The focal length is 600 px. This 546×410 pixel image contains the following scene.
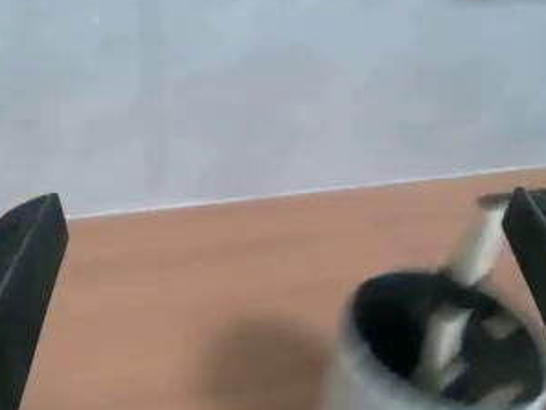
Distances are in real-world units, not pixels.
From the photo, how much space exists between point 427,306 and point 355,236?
381mm

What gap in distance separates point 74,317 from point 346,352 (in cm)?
34.4

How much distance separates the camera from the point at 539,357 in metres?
0.386

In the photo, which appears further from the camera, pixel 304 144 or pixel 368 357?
pixel 304 144

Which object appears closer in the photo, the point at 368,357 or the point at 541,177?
the point at 368,357

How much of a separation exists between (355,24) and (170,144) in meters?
0.291

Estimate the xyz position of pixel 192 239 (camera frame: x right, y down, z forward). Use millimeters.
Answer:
(-105, 45, 766)

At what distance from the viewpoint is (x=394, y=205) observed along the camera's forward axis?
90.4 cm

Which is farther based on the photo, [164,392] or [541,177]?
[541,177]

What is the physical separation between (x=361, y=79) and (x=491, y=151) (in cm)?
29.8

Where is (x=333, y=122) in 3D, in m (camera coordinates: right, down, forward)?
(0.086, -0.119, 0.874)

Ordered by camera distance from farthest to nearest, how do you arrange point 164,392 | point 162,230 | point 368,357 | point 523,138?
point 523,138 > point 162,230 > point 164,392 > point 368,357

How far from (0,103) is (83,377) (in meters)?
0.354

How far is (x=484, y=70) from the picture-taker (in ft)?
2.985

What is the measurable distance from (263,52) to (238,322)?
0.351 m

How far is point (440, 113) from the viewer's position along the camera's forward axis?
927 mm

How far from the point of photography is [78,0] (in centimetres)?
67.5

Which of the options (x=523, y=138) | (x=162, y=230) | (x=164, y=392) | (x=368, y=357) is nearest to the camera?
(x=368, y=357)

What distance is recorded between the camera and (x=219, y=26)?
74.2 cm

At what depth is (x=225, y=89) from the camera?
79.1 centimetres

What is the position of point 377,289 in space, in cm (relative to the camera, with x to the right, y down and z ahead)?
(7.5, 6.1, 43.3)

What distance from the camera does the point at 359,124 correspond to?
89.1cm

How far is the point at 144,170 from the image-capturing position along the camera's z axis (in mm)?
820
